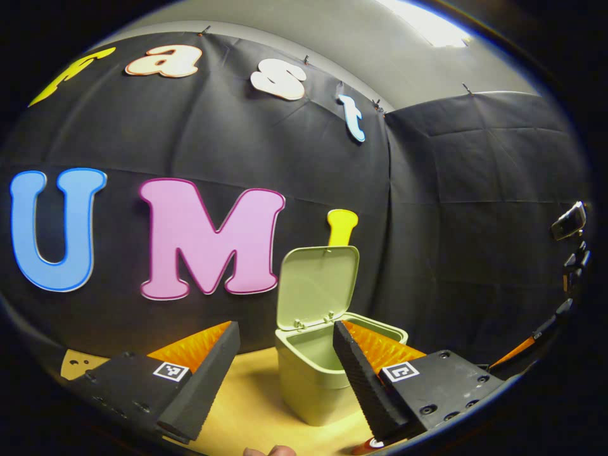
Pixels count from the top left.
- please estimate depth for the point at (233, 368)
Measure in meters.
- Roughly 0.447 meters.
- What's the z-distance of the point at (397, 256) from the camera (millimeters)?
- Around 833 millimeters.
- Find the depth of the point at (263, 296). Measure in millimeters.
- Estimated at 522 millimeters.
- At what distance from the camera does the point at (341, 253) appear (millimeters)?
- It's about 402 millimeters away.
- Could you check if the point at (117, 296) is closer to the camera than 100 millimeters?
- Nope.
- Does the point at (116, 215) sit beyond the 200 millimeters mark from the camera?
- Yep.
